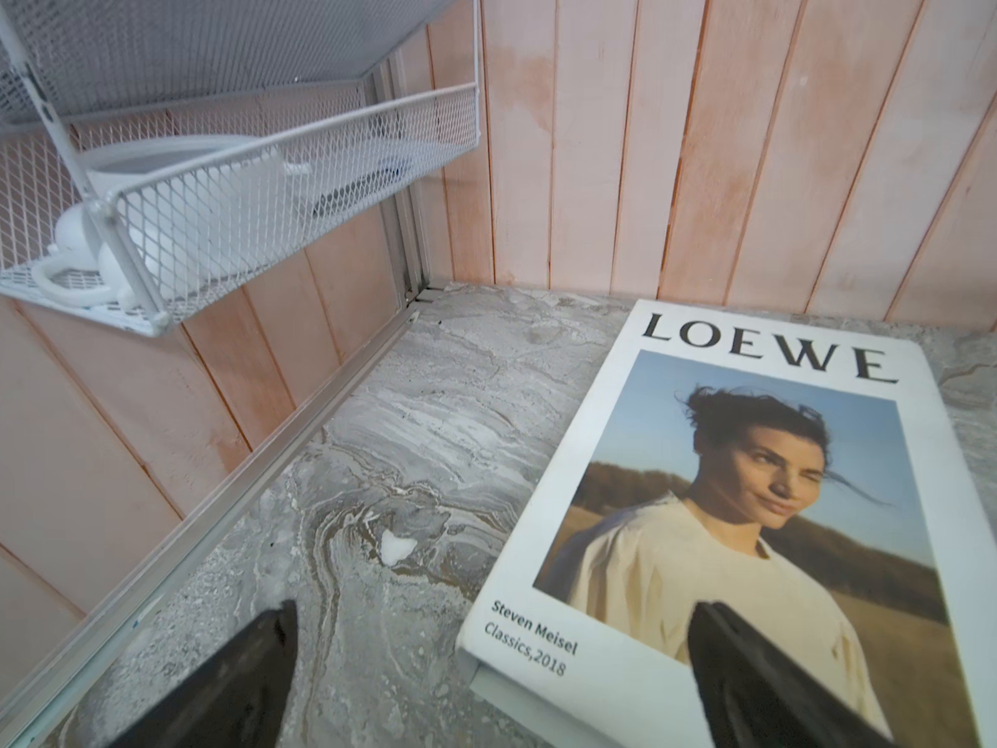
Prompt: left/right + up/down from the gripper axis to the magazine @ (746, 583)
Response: right by 0.096 m and down by 0.047 m

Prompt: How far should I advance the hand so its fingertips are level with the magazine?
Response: ~0.047 m

